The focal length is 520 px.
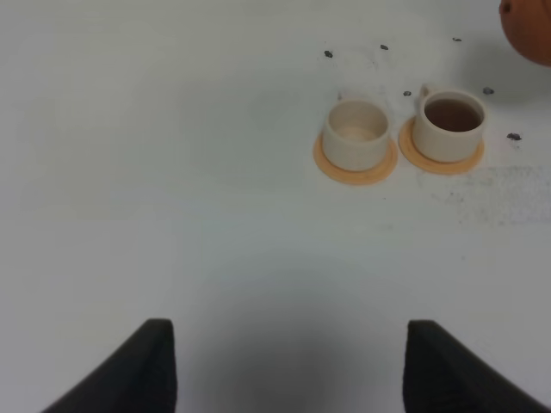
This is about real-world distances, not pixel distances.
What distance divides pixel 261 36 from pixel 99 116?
0.192 meters

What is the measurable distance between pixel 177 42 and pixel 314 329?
349 millimetres

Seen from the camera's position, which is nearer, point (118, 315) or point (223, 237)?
point (118, 315)

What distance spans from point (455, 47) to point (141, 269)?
39.2 centimetres

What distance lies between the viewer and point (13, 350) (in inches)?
13.88

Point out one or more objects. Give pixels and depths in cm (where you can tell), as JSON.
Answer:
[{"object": "empty cup", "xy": [355, 134]}, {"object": "filled cup", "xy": [448, 126], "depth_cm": 45.4}]

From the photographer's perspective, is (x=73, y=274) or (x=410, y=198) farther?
(x=410, y=198)

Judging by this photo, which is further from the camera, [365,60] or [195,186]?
[365,60]

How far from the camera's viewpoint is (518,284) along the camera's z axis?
383 millimetres

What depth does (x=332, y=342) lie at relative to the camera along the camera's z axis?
35.7 cm

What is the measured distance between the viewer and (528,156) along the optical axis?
458 millimetres

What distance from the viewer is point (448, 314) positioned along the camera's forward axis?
0.369m

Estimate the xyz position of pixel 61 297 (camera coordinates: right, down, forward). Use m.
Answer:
(-0.156, 0.062, 0.376)

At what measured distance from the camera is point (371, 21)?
57.8cm

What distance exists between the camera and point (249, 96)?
1.659 ft

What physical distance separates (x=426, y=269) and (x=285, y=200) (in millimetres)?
124

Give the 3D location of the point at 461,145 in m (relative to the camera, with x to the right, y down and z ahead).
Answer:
(0.148, -0.052, 0.428)

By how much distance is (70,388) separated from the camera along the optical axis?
33.8 centimetres
